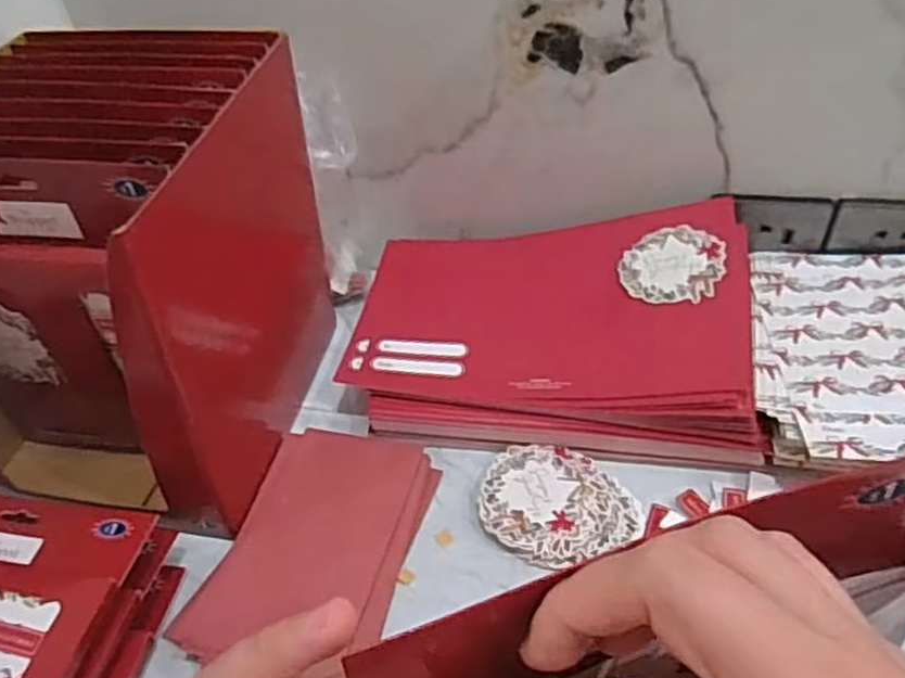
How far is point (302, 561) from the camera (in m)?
0.487
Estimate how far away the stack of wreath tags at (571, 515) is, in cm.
49.4
